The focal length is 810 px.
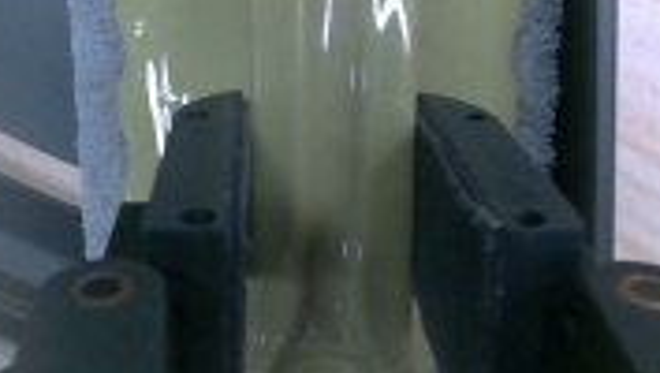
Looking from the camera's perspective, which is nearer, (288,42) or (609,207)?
(288,42)

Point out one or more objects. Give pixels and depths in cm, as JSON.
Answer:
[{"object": "yellow-green scrubber", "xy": [315, 16], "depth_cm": 9.0}]

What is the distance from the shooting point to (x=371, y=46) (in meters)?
0.092

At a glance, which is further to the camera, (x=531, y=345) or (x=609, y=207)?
(x=609, y=207)

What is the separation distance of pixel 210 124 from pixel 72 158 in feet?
0.247

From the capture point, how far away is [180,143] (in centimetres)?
8.7

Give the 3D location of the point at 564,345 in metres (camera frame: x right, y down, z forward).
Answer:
(0.021, 0.014, 0.078)

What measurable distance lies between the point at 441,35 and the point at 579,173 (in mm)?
26

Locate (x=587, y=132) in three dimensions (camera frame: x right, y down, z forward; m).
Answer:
(0.038, -0.008, 0.126)

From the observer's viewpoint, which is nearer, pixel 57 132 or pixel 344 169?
pixel 344 169

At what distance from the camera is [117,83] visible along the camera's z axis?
11.6 centimetres

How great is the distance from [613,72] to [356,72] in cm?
4.7

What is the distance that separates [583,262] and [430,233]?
1.9cm

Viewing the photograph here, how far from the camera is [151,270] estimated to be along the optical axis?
0.073 metres

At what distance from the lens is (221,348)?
0.079m

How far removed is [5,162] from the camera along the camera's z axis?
0.155 m

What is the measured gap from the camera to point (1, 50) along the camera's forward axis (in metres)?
0.149

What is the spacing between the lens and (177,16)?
104mm
